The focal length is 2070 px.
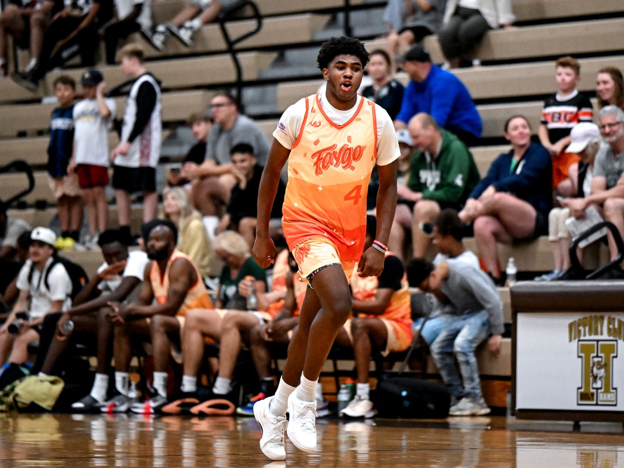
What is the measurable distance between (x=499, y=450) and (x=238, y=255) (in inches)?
301

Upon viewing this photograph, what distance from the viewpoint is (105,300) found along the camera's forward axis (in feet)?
58.2

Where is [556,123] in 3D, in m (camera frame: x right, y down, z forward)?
(2.10, -0.95, 17.83)

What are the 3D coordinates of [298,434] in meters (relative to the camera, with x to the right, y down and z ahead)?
(-0.06, 0.92, 9.48)

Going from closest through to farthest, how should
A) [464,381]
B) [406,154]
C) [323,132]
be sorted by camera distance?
[323,132] → [464,381] → [406,154]

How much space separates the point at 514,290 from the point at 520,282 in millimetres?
98

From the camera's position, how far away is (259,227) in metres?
9.84

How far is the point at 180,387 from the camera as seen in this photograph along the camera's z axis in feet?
57.0

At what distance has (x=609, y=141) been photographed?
51.6ft

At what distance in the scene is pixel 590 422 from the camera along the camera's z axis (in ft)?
45.6

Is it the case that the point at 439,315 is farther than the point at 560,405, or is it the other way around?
the point at 439,315

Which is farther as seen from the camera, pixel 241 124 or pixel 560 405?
pixel 241 124

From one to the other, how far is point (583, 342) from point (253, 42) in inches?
489

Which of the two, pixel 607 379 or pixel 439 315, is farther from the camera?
pixel 439 315

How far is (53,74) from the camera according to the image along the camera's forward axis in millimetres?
26828

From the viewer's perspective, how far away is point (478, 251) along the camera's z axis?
17.0 metres

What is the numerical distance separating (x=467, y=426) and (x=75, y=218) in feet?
32.7

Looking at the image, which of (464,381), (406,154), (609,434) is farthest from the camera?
(406,154)

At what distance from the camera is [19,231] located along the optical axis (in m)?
21.8

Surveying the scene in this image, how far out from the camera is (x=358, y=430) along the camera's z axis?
13.1m

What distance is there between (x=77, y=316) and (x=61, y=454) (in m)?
8.18

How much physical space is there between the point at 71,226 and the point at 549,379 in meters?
10.4

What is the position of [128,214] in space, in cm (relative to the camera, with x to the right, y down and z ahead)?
(-191, -20, 2164)
